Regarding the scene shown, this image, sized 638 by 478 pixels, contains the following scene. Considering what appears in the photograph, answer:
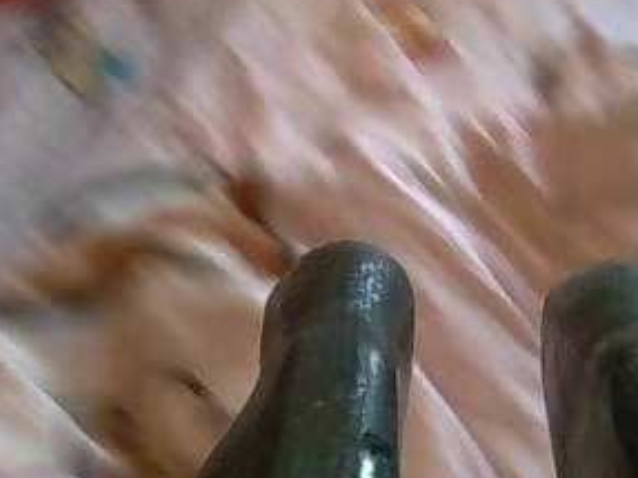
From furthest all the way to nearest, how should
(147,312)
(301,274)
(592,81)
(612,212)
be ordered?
(592,81) → (612,212) → (147,312) → (301,274)

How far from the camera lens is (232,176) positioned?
0.459m

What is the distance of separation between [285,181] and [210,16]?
0.943 ft

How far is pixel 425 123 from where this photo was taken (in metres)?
0.464

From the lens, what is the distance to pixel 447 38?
2.326 feet

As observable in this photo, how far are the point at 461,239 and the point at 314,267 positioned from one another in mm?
311

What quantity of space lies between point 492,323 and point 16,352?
0.606 ft

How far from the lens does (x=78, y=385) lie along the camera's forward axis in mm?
314

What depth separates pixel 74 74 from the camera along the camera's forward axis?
1.907 ft

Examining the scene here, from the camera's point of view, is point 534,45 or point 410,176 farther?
point 534,45

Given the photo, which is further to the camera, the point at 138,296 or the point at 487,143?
the point at 487,143

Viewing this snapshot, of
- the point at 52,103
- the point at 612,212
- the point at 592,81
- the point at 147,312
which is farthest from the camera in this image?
the point at 592,81

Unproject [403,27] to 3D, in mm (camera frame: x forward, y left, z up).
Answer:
(715, -67, 167)

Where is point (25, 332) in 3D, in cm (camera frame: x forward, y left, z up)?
(31.9, 10.0, -3.2)

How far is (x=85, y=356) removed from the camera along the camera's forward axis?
0.322 metres

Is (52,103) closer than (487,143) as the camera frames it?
No

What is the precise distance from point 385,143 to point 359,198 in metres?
0.044

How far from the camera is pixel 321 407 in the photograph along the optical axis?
0.072 metres

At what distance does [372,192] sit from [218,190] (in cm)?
8.2

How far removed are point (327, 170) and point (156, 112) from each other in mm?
170

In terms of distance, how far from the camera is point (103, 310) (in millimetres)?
335

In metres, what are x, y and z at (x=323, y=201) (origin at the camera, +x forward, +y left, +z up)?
(0.418, -0.002, 0.017)

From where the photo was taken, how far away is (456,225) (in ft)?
1.349
